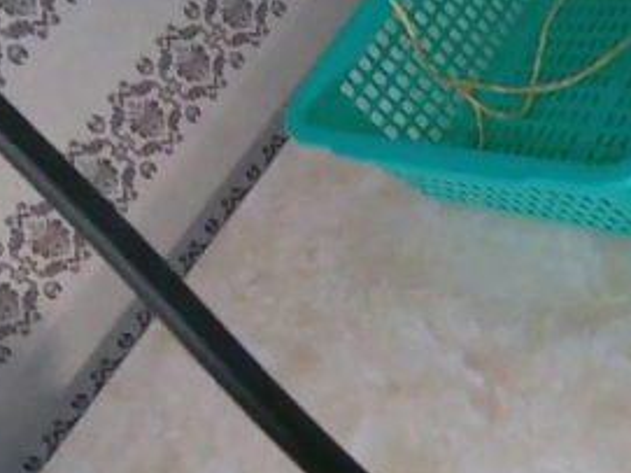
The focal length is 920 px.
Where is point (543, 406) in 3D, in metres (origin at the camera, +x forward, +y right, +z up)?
(0.456, 0.116, -0.087)

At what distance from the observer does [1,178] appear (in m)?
0.702

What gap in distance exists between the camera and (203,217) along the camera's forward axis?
31.81 inches

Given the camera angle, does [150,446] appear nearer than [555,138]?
No

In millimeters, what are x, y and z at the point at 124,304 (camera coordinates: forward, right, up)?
(780, -154, -56)

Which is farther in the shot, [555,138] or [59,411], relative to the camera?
[59,411]

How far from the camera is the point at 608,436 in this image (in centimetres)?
42.4

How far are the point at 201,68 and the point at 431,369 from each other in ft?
1.219

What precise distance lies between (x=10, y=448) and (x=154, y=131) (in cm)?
27.3

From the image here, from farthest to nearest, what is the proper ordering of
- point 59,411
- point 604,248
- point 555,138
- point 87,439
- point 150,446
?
point 59,411, point 87,439, point 150,446, point 555,138, point 604,248

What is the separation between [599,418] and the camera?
1.418 feet

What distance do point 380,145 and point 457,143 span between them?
0.135m

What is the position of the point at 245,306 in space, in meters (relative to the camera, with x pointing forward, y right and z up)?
(0.655, -0.047, -0.049)

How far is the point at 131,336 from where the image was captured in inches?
31.11

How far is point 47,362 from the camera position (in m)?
0.751

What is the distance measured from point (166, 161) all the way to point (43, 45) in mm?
133

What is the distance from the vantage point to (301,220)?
0.676 meters

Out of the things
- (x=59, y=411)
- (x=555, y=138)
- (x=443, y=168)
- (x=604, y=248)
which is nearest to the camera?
(x=443, y=168)

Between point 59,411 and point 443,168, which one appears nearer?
point 443,168

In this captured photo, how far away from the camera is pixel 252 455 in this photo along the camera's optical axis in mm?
562

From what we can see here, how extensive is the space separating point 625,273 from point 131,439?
0.354 meters

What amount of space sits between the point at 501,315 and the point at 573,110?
147 millimetres

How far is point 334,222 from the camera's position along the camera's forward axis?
65.1cm
